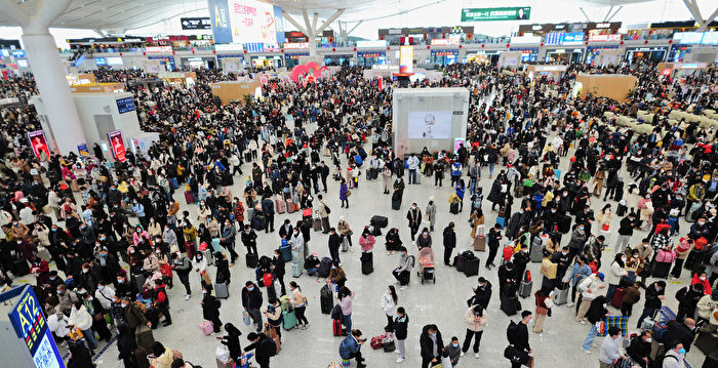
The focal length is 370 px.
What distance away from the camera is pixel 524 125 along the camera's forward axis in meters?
24.0

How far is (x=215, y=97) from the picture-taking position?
106 feet

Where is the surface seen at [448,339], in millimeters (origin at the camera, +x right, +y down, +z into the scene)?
(1721, 2990, 7086)

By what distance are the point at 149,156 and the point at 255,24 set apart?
711 inches

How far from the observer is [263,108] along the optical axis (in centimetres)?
2680

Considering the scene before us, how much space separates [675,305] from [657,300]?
197 centimetres

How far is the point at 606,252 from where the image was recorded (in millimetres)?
9867

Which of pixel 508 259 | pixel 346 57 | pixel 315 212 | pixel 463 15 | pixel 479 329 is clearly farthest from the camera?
pixel 346 57

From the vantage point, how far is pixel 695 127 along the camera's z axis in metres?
18.4

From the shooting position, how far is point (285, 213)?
12.9 meters

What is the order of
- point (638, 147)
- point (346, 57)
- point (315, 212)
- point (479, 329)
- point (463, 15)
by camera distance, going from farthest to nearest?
point (346, 57) → point (463, 15) → point (638, 147) → point (315, 212) → point (479, 329)

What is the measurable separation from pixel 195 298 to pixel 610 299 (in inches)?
359

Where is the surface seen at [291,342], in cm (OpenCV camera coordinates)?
(-129, 305, 708)

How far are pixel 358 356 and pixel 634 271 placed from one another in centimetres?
575

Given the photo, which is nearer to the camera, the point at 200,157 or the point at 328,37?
the point at 200,157

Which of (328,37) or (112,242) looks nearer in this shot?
(112,242)

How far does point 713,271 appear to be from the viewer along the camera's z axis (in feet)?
26.5

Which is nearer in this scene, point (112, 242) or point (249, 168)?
point (112, 242)

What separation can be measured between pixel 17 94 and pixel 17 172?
84.9 feet

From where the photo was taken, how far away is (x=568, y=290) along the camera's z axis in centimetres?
800

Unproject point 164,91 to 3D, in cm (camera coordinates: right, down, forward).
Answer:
(-1961, -931, 3728)

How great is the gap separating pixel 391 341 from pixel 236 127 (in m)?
15.9

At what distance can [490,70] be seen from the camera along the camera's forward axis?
50062mm
